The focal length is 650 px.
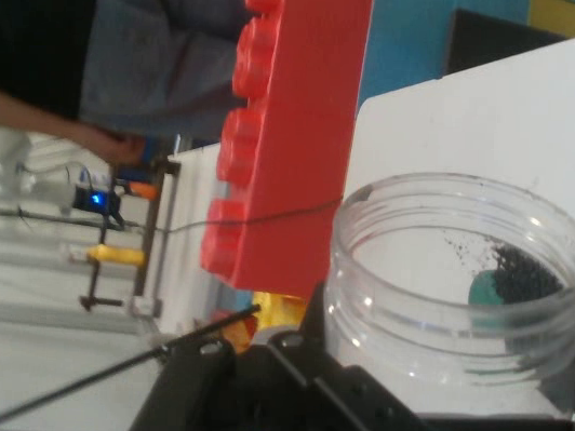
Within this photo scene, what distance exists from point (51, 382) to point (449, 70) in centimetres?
161.0

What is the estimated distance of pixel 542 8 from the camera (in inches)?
44.31

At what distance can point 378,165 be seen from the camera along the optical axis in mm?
699

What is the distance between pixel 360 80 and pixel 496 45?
0.233m

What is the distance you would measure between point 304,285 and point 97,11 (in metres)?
0.545

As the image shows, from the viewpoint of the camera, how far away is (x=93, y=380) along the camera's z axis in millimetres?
1069

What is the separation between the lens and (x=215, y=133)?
1180 mm

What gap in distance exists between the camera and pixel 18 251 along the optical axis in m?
3.506

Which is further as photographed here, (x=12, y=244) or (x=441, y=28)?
(x=12, y=244)

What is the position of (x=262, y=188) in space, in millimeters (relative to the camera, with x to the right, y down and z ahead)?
(-38, -41, 982)

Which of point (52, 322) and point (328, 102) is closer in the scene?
point (328, 102)

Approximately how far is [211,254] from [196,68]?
34.4cm

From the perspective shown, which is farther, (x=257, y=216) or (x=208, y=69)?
(x=208, y=69)

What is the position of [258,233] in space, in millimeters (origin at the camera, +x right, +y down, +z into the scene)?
(-43, 28, 984)

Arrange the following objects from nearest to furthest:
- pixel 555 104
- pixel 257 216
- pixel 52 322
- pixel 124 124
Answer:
pixel 555 104
pixel 257 216
pixel 124 124
pixel 52 322

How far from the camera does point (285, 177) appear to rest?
0.993m

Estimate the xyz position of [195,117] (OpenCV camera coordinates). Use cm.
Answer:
(-16.3, -17.4, 115.5)

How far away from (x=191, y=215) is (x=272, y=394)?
5.478 ft

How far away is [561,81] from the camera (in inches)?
17.54

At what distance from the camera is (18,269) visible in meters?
3.308

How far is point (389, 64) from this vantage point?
3.391ft

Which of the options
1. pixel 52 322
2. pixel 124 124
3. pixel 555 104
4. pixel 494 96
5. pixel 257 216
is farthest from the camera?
pixel 52 322

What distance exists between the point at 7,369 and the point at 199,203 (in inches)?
37.03
